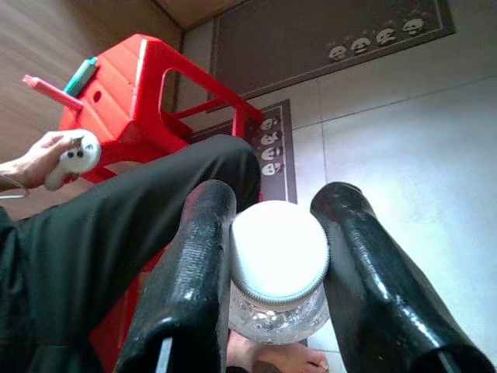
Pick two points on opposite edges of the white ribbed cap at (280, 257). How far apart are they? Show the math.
Actual size ≈ 2.9 cm
Endpoints: (280, 201), (280, 308)
Size in the image = 308 − 201 = 107 px
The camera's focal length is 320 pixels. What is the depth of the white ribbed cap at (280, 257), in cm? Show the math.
Distance = focal length × actual size / size in the image = 320 × 2.9 / 107 = 8.7 cm
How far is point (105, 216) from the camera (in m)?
0.422
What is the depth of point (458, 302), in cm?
61.4
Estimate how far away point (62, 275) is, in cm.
39.8
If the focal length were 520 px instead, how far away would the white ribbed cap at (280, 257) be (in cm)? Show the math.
Distance = focal length × actual size / size in the image = 520 × 2.9 / 107 = 14.1 cm
